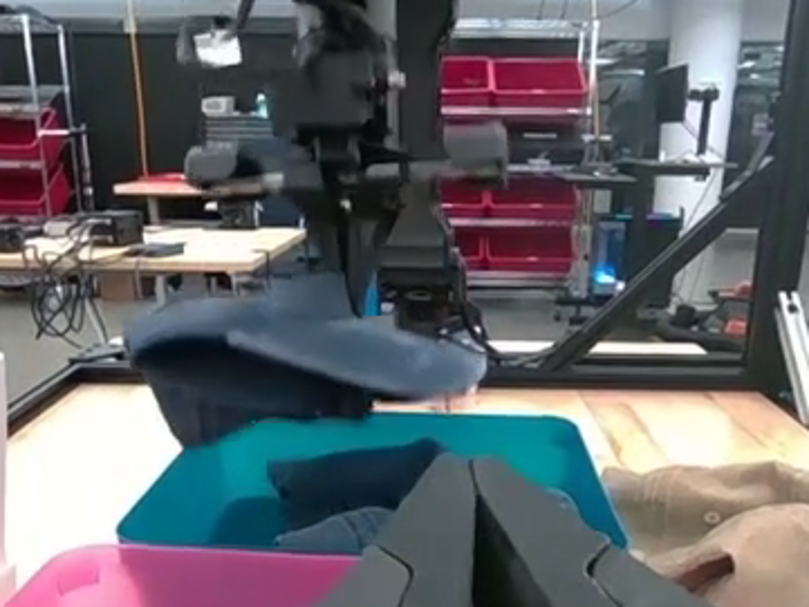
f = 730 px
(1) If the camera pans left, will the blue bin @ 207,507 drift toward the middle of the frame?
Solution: Yes
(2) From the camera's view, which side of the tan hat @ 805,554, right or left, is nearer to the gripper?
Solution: Left
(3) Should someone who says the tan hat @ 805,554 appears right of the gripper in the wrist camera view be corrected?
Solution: No
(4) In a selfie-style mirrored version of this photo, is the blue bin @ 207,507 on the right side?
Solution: Yes
